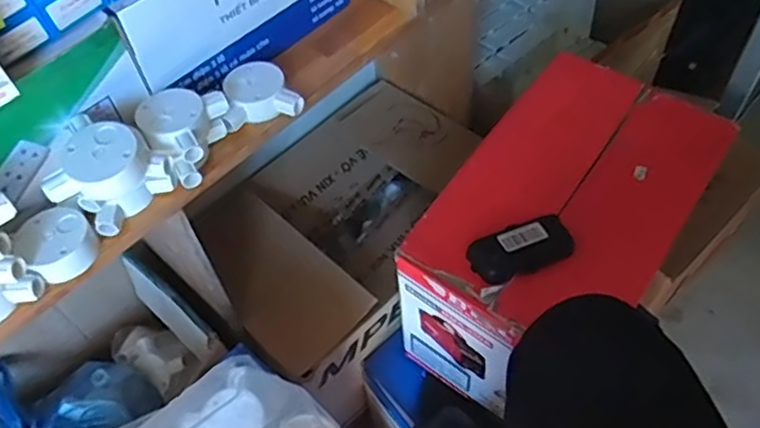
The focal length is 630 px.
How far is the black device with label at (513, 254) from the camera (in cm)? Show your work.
Edge pixels: (471, 269), (569, 231)
Actual size ≈ 10.9 cm
Size in pixels = √((569 - 471)² + (269 - 231)²) = 105 px
Depth = focal length × actual size / size in pixels = 630 × 10.9 / 105 = 65.4 cm
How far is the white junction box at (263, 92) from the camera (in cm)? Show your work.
Edge pixels: (226, 97), (302, 97)
Actual size ≈ 8.3 cm
Size in pixels = 302 - 226 = 76 px
Depth = focal length × actual size / size in pixels = 630 × 8.3 / 76 = 68.8 cm
